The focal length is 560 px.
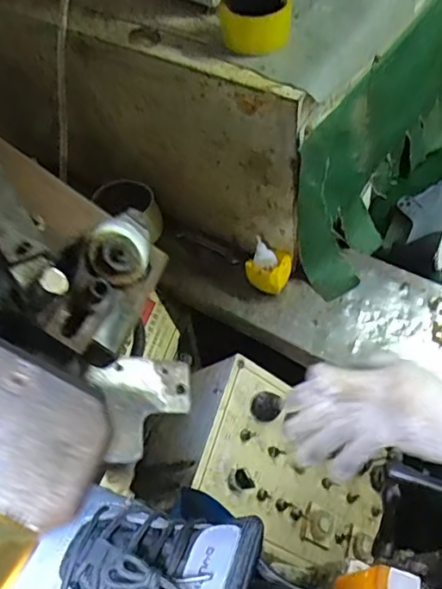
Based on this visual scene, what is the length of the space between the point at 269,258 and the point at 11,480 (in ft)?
2.606

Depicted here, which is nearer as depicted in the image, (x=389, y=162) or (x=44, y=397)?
(x=44, y=397)

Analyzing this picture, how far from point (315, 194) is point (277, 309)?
0.198m

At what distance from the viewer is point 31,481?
0.157 metres

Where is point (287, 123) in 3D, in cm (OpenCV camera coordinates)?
(8.8, -22.5, 74.5)

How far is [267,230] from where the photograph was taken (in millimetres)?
939

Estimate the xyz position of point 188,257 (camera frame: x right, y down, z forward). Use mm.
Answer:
(-58, -65, 1014)

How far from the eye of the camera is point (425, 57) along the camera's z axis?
42.39 inches

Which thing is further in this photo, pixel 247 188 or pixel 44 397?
pixel 247 188

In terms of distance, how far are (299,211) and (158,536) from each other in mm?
619

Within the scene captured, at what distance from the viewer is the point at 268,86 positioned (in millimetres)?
740

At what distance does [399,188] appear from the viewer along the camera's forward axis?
1.126m

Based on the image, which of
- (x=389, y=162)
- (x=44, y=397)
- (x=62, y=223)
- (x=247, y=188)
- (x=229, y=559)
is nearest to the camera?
(x=44, y=397)

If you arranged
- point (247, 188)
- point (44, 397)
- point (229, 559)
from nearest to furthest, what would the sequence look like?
point (44, 397) < point (229, 559) < point (247, 188)

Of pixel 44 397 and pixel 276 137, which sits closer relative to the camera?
pixel 44 397

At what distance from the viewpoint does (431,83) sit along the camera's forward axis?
1166mm

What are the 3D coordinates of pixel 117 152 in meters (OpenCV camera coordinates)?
(-0.185, -0.255, 1.032)

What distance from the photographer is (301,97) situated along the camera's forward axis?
0.716 meters

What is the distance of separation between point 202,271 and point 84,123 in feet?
1.092

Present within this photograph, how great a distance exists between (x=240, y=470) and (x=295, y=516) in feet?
0.353

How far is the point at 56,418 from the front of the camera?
16.7cm

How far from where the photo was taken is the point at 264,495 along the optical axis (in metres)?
0.707

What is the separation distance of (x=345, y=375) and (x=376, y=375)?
25mm
